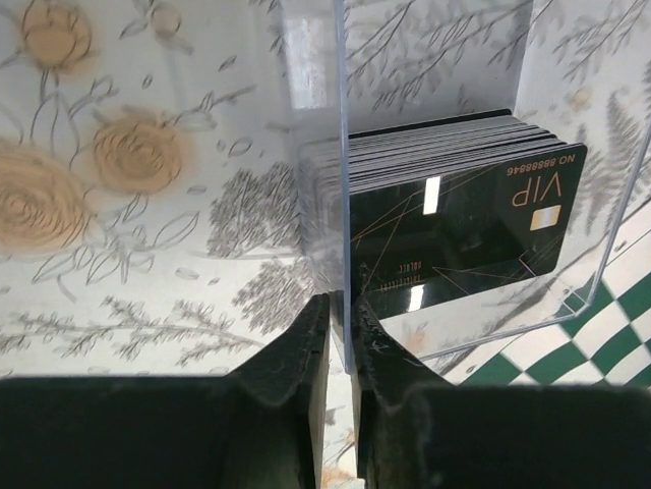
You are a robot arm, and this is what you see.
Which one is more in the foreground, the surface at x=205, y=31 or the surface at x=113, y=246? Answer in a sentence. It's the surface at x=205, y=31.
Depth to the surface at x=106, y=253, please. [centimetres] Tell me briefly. 16cm, roughly.
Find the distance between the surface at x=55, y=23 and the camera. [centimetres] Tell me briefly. 12cm from the camera.
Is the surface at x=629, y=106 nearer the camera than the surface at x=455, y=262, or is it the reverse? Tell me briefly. Closer: the surface at x=455, y=262
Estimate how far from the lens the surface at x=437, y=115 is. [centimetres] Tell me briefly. Looks like 17cm.
